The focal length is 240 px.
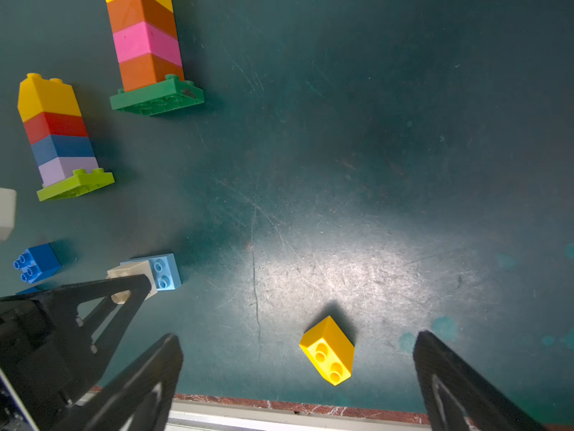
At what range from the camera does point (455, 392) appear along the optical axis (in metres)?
0.075

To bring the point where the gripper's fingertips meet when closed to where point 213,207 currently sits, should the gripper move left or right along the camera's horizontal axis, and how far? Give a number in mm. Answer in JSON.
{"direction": "left", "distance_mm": 68}

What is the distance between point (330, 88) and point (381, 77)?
0.033 metres

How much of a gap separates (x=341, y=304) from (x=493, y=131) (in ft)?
0.493

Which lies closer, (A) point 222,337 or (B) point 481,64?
(B) point 481,64

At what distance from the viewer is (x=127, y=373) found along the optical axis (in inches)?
2.95

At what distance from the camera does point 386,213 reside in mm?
172

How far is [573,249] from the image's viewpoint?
0.141 meters

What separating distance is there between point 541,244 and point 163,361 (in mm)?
212

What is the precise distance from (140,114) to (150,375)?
0.680ft

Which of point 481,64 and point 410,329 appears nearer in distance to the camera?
point 481,64

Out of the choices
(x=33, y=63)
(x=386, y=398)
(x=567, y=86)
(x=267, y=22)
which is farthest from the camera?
(x=33, y=63)

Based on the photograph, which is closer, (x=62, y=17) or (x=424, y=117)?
(x=424, y=117)

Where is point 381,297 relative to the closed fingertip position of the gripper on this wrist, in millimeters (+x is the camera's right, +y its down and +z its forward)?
(70, 9, 88)

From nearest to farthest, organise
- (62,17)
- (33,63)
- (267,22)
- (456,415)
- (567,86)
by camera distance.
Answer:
(456,415) → (567,86) → (267,22) → (62,17) → (33,63)

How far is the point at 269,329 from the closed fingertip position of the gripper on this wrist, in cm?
13.7

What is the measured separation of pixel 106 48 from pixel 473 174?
1.046ft

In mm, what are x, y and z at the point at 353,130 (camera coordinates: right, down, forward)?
(48, -56, 169)

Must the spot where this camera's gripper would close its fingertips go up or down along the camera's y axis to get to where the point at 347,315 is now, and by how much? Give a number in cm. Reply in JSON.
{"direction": "down", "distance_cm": 2.6}

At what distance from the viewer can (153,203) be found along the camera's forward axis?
0.241 m

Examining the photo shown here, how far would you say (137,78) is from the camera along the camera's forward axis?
0.594 feet

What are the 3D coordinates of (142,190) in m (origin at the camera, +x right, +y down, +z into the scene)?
(-0.143, -0.023, 0.242)

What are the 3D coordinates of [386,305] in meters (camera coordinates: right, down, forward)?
(0.077, 0.064, 0.184)

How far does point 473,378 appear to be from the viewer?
0.235 ft

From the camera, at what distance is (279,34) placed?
0.173 m

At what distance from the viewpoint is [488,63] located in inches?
5.44

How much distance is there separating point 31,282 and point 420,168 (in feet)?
1.404
